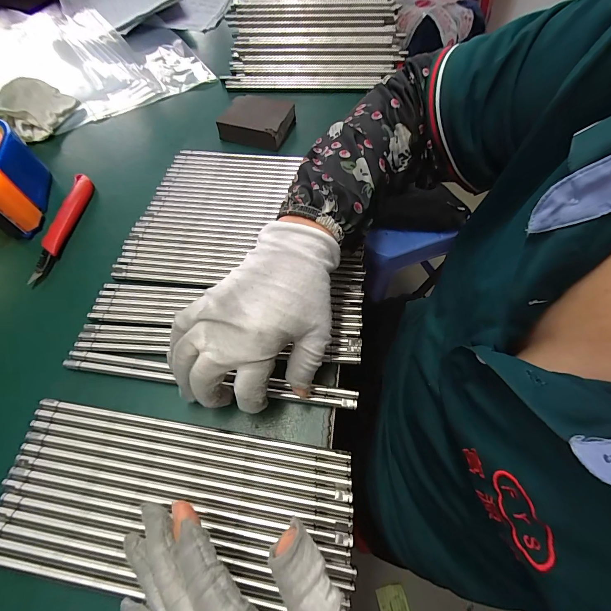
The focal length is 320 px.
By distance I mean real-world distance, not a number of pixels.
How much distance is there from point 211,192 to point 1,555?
34.5cm

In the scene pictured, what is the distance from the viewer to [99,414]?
25.2cm

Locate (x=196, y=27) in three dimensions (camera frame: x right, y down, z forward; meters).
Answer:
(-0.200, -0.511, 0.594)

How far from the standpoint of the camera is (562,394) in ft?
0.50

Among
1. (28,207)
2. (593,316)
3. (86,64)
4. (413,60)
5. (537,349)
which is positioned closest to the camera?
(593,316)

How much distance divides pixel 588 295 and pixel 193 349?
0.23m

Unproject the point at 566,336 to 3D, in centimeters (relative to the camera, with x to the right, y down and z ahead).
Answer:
(14.2, 1.7, 17.6)

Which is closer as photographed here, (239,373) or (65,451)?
(239,373)

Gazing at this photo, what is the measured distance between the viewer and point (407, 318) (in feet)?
1.41

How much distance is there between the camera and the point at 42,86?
1.502 feet

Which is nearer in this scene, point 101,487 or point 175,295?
point 101,487

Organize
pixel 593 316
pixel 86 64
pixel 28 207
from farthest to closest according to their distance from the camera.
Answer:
pixel 86 64 > pixel 28 207 > pixel 593 316

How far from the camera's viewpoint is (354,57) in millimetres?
491

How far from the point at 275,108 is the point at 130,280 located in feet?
0.96

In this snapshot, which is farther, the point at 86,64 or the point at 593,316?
the point at 86,64

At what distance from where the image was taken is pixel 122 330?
0.29 metres

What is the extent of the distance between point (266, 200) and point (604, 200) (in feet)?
0.94

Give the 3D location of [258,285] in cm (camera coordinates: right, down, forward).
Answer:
(-3.2, -1.4, 22.1)

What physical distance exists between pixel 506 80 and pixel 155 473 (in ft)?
1.18

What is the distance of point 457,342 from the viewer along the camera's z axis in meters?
0.26

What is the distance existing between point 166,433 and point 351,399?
142 mm

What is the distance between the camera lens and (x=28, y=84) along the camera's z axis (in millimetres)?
449

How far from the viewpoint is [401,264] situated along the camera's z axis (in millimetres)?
728
